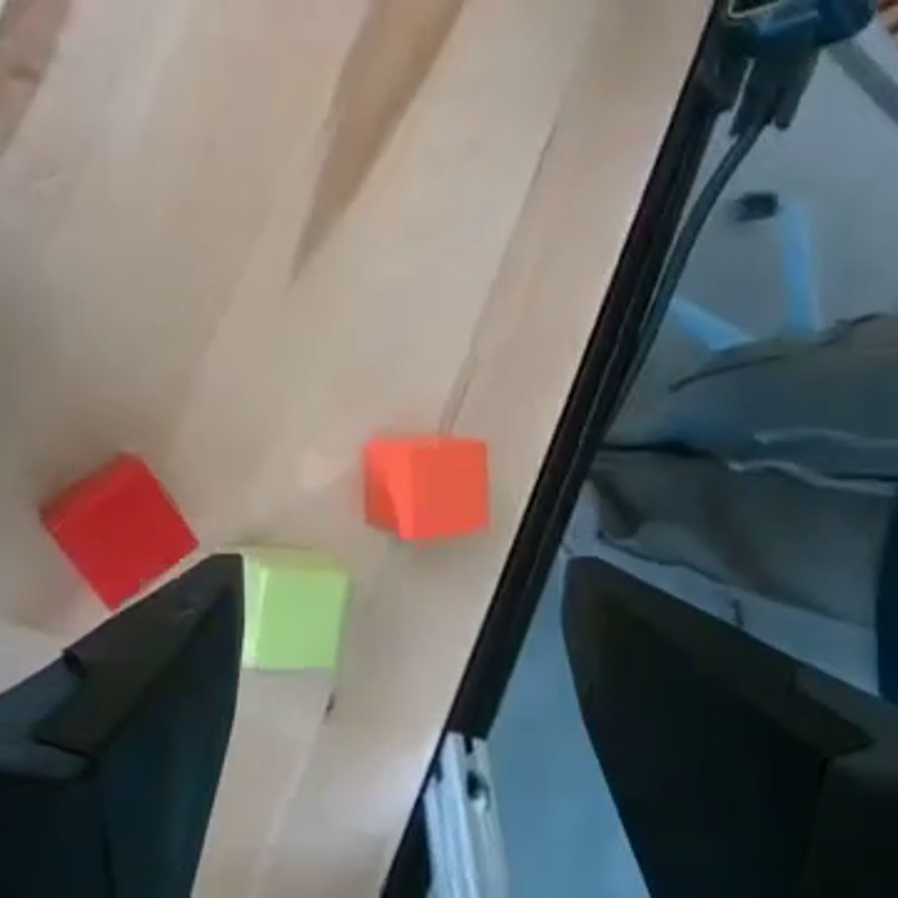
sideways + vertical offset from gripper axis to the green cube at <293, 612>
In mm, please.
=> 26 mm to the left, 69 mm down
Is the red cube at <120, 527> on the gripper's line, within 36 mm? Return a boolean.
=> false
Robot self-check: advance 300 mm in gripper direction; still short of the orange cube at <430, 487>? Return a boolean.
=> false
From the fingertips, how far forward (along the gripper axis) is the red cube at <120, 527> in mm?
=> 101 mm
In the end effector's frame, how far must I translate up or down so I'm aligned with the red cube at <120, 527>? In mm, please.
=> 37 mm down
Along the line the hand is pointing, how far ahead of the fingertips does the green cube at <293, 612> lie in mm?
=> 112 mm
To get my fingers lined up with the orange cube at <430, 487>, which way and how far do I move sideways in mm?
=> 17 mm to the right
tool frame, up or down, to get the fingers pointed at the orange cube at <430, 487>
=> down
